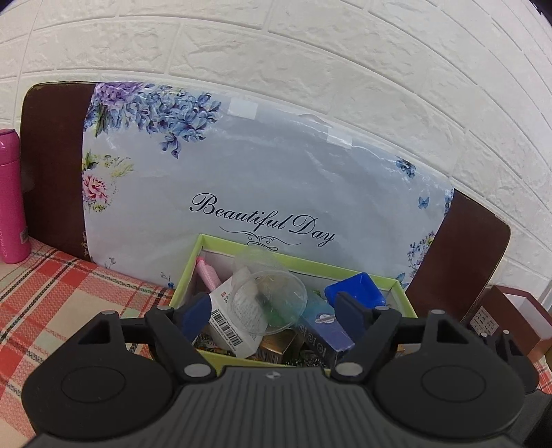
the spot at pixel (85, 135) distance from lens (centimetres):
22.7
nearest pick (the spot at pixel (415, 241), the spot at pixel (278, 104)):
spot at pixel (278, 104)
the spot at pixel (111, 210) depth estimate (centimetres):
27.4
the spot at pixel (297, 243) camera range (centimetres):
30.4
